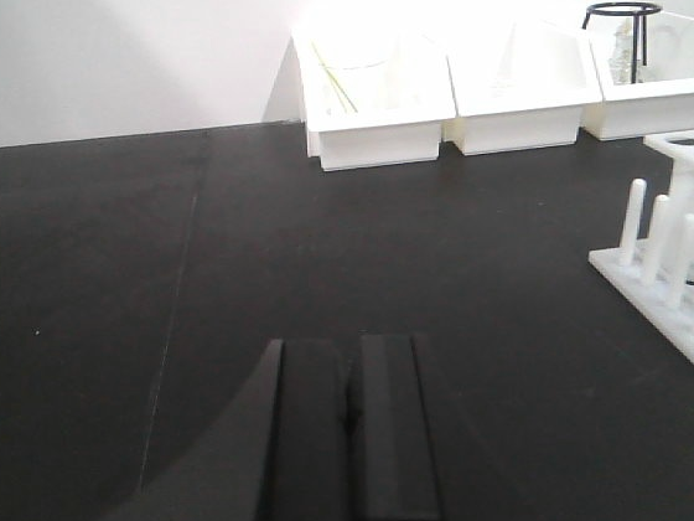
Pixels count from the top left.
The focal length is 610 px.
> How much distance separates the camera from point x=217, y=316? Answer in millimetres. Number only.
438
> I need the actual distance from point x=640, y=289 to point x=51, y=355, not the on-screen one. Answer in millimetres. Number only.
400
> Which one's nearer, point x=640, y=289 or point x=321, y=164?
point x=640, y=289
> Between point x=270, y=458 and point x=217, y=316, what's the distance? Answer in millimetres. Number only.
367
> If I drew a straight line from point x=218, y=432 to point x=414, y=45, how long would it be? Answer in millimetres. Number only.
703
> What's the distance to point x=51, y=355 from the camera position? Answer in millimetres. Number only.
412
